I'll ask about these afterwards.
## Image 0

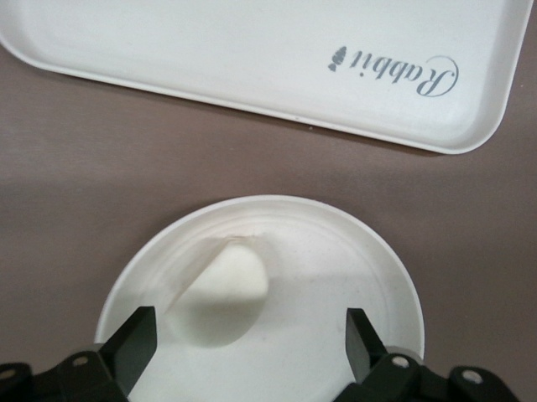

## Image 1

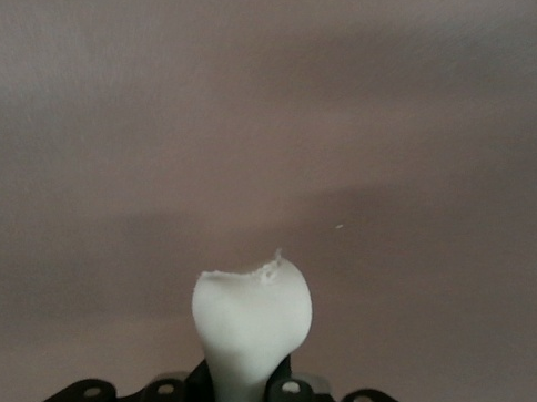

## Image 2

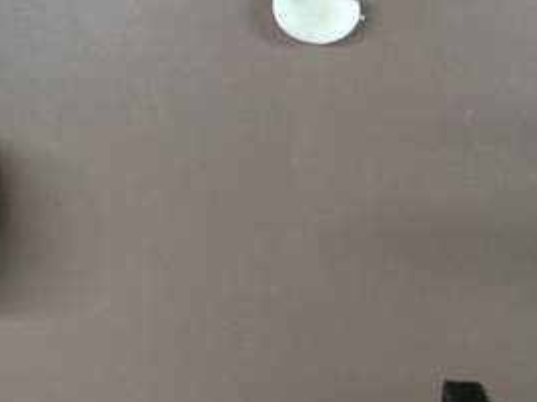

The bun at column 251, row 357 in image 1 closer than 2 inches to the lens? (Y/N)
N

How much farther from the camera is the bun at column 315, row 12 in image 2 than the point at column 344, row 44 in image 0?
13.8 inches

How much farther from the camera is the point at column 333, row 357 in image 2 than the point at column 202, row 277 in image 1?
19.9 inches

